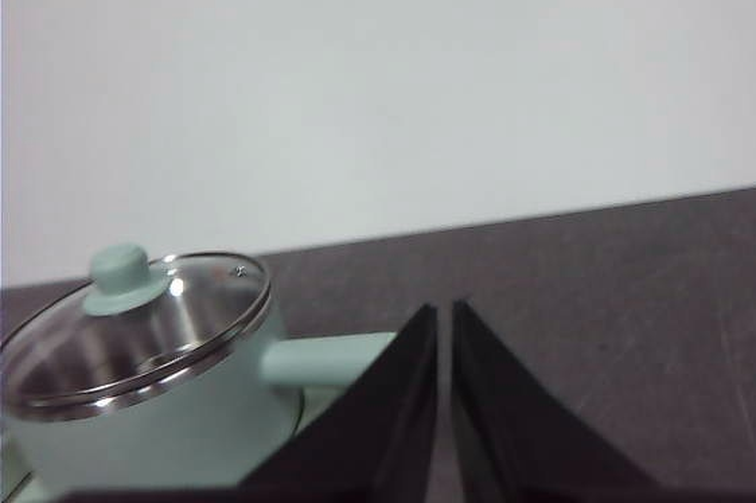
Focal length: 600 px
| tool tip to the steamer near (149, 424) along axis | 13.8cm. |
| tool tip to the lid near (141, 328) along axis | 17.9cm. |
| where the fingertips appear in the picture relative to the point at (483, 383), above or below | Above. |
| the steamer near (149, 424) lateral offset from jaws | Left: 14.8cm. |
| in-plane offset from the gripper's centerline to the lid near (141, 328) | Left: 16.5cm, down: 12.7cm. |
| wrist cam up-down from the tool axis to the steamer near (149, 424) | Down: 15.5cm. |
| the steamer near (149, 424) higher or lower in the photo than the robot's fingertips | Lower. |
